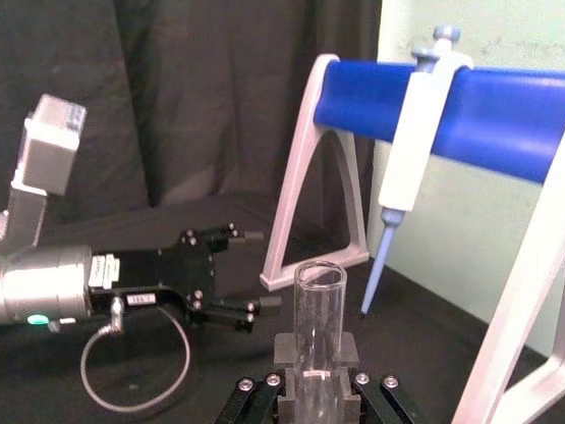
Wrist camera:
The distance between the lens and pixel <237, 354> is 403 mm.
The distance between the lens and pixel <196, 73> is 699 mm.
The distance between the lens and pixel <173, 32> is 659 mm.
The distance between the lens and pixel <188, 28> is 667 mm.
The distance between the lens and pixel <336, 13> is 743 mm.
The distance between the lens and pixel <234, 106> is 749 mm.
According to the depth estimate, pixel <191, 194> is 770 mm from the camera.
